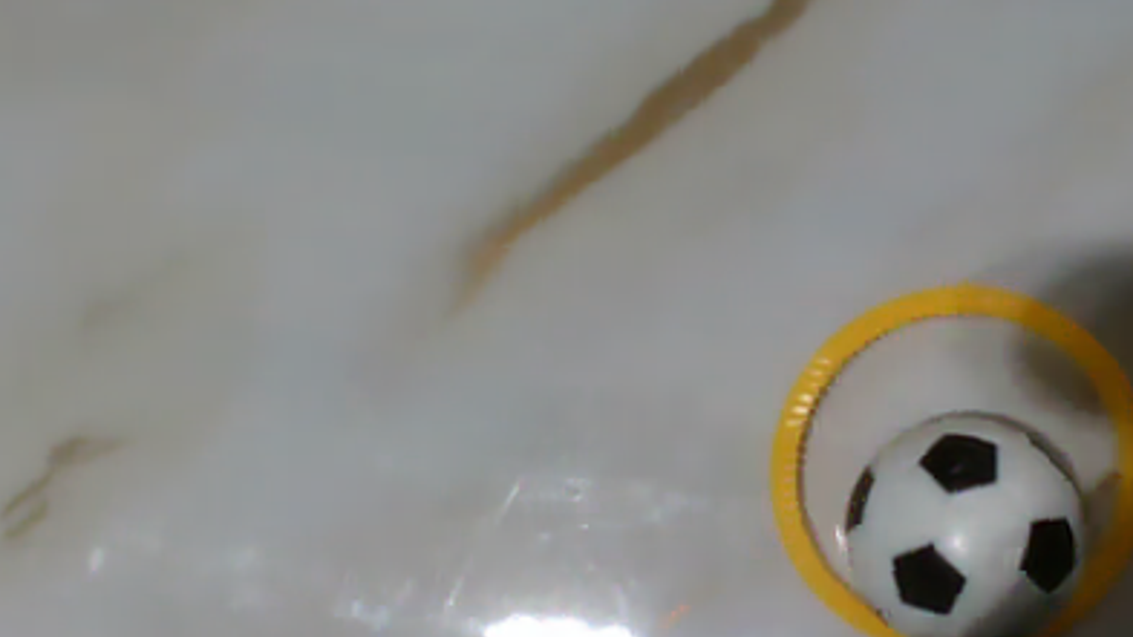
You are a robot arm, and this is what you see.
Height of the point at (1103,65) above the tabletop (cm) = 0.0
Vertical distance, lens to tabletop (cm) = 23.5
